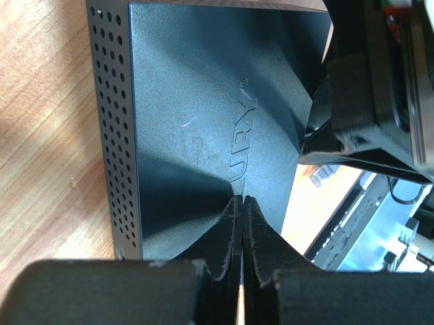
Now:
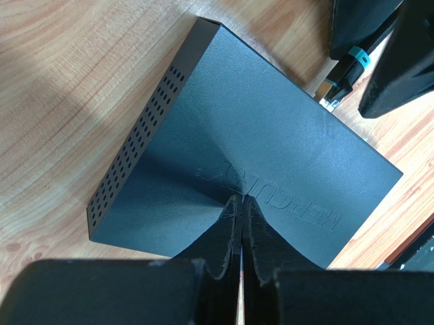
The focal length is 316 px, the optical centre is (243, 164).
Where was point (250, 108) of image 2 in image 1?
hidden
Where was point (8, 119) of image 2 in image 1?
out of view
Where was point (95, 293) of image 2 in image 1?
on the gripper
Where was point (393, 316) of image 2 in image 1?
on the gripper
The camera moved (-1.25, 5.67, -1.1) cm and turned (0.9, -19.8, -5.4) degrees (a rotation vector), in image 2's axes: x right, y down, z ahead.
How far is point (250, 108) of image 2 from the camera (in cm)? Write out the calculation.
Same point in image 1: hidden, so can't triangulate
Depth by eye ≈ 12.9 cm
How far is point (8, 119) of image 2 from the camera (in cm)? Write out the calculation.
Same point in image 1: out of view, so can't triangulate
Depth by eye ≈ 11.5 cm
